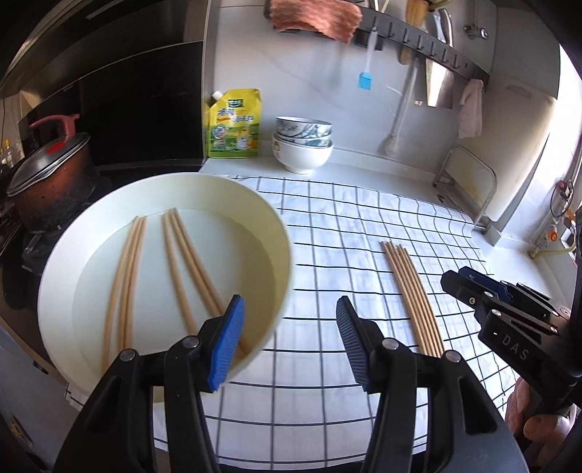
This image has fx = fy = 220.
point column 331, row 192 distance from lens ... 41.2 centimetres
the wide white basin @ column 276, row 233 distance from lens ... 23.6 centimetres
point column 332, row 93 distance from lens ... 43.8 centimetres
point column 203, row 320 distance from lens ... 19.4 centimetres
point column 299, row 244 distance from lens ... 31.9 centimetres
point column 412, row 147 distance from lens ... 51.7 centimetres
